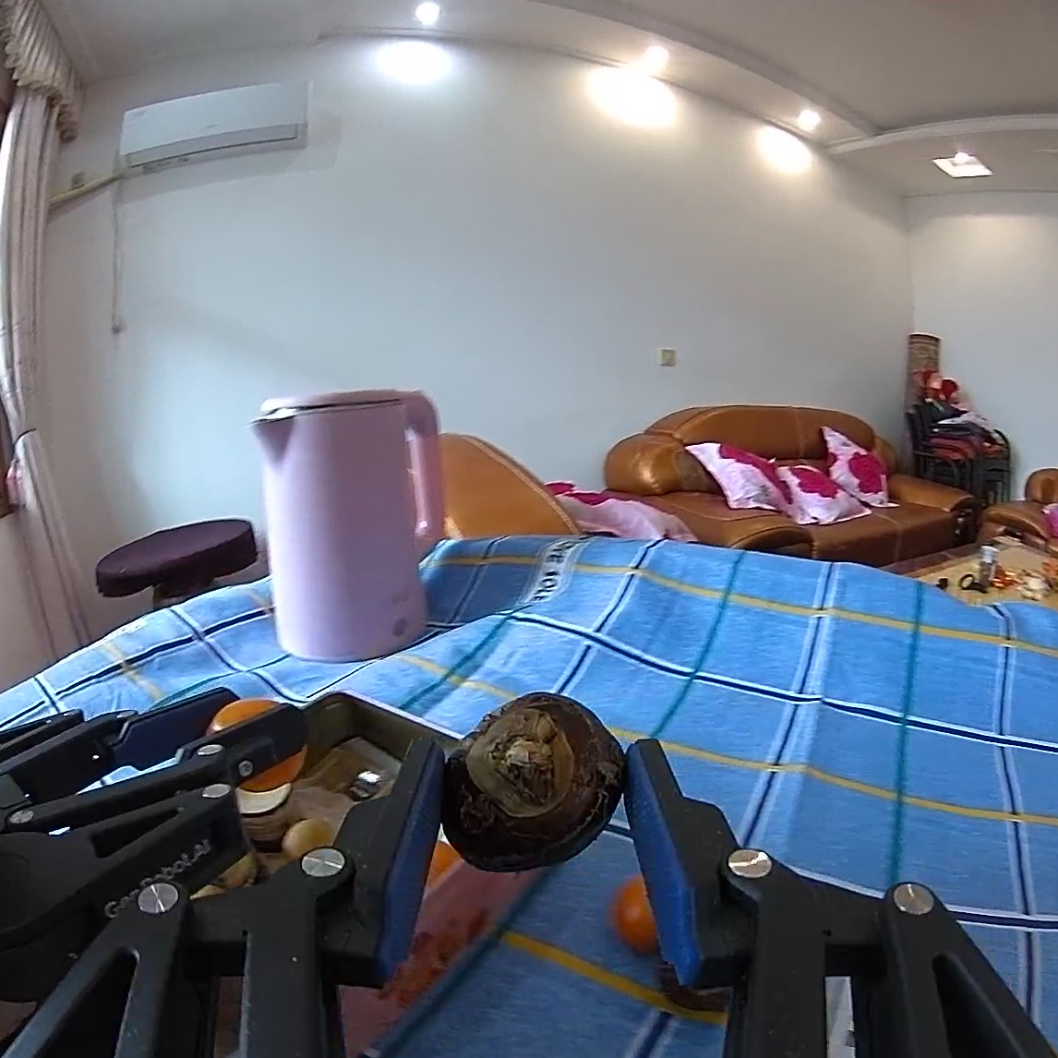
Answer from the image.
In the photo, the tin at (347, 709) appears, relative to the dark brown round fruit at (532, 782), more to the left.
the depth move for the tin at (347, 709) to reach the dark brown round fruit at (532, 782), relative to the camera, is closer
